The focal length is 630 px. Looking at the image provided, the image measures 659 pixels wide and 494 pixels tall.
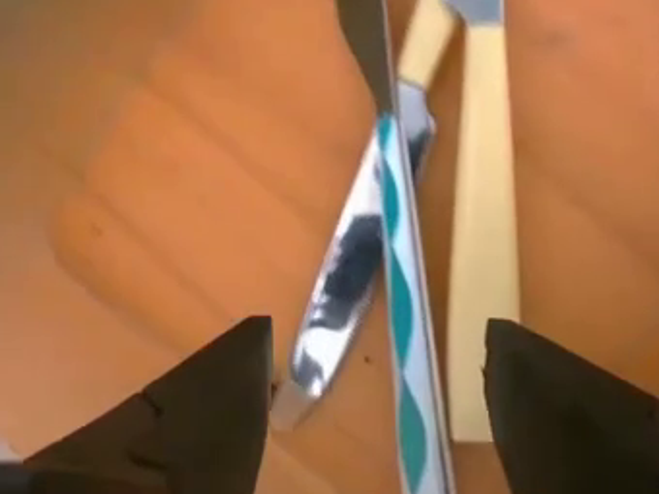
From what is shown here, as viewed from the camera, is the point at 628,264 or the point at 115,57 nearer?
the point at 628,264

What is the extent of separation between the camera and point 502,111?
168 millimetres

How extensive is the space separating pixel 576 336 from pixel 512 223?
0.036 m

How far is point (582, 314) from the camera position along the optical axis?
6.86 inches

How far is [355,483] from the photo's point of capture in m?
0.188

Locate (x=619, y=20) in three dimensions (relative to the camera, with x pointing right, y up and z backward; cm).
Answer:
(7.9, 6.2, -16.9)

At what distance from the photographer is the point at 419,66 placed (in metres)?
0.175

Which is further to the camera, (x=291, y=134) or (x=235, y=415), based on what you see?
(x=291, y=134)

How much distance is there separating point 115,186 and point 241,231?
44 mm

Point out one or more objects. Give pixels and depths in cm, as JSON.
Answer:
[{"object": "sticks", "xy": [396, 274], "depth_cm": 17.6}]

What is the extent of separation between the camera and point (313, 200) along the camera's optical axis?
18.7cm

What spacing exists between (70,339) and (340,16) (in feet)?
0.435

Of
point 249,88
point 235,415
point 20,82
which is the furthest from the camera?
point 249,88

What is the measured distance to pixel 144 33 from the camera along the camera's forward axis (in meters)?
0.192

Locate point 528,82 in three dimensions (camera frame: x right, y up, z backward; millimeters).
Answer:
(55, 46, -174)

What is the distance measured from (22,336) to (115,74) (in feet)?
0.299

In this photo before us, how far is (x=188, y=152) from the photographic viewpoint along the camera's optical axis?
0.193 m

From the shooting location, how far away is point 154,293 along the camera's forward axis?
0.198 metres
